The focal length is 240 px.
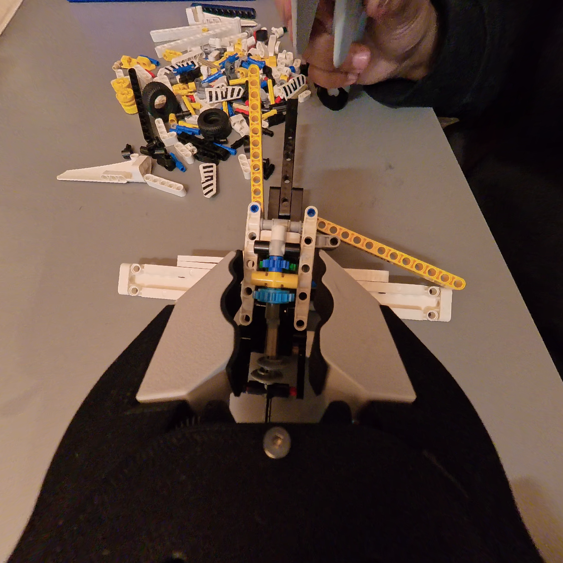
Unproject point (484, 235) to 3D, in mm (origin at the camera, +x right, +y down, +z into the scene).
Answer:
(164, -37, 190)

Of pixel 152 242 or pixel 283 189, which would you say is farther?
pixel 152 242

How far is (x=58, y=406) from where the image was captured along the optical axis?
15.5 cm

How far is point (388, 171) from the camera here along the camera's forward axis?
0.215 metres

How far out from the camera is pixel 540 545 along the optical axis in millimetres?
125

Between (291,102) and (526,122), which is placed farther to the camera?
(526,122)

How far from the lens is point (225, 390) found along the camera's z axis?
0.070m

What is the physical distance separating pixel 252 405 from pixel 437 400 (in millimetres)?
119

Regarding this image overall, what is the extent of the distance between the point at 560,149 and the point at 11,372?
444mm

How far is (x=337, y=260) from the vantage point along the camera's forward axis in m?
0.186

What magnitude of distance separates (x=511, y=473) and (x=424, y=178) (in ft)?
0.711

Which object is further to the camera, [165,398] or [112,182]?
[112,182]

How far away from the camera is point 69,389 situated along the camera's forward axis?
0.519ft

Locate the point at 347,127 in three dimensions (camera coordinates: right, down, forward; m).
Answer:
(0.066, -0.153, 0.235)

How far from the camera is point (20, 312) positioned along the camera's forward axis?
0.582 feet

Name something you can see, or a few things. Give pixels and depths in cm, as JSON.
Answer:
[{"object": "black beam", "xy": [289, 146], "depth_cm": 15.2}, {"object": "grey table", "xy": [76, 243], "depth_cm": 19.7}, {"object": "toy-brick gear assembly", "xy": [275, 274], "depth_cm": 12.3}]

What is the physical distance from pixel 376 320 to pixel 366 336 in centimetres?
1.0

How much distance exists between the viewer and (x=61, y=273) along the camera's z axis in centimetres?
18.8
